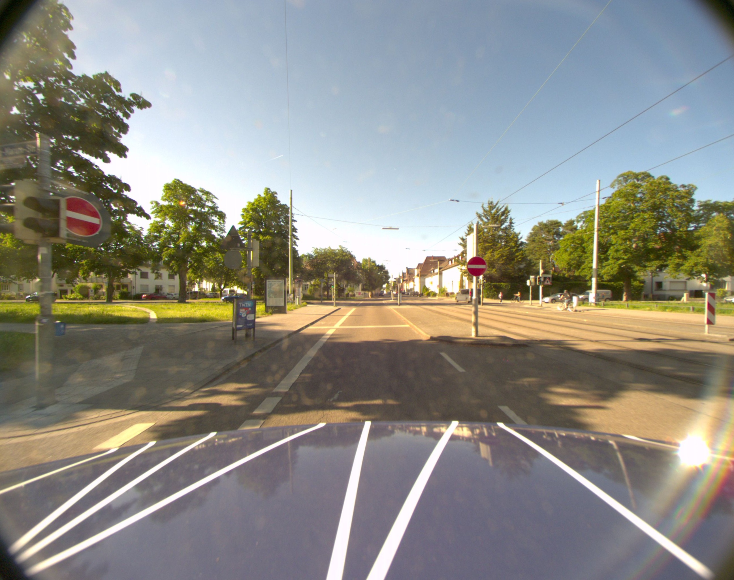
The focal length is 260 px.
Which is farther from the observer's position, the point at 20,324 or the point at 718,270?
the point at 718,270

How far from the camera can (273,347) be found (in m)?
7.55

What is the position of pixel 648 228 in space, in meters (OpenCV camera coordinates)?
(24.37, -5.58, 22.41)

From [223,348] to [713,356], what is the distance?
12.6 metres

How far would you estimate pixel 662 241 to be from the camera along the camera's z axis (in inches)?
1036

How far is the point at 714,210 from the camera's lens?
2573cm

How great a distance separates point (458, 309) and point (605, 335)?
43.0ft

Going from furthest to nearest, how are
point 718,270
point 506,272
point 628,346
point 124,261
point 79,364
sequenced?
point 506,272 > point 124,261 > point 718,270 > point 628,346 > point 79,364

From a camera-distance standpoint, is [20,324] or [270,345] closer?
[270,345]

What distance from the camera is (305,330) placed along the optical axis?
438 inches

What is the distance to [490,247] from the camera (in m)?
42.8

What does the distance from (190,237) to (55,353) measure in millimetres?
28001

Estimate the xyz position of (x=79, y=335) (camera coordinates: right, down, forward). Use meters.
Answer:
(-9.94, 1.48, 8.88)

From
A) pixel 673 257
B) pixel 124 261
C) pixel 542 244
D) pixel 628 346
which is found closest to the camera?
pixel 628 346

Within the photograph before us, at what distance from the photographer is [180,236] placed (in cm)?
2877

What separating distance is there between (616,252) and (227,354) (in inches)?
1260

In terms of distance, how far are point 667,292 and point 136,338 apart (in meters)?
66.9

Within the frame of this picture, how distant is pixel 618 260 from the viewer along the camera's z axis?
84.1 feet

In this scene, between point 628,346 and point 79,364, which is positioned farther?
point 628,346

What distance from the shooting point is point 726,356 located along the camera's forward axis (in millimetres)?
6209

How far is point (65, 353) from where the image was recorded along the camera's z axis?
672cm

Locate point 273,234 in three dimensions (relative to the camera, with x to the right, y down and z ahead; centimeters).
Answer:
(-1052, -651, 2866)

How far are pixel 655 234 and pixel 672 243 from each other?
6.80 metres
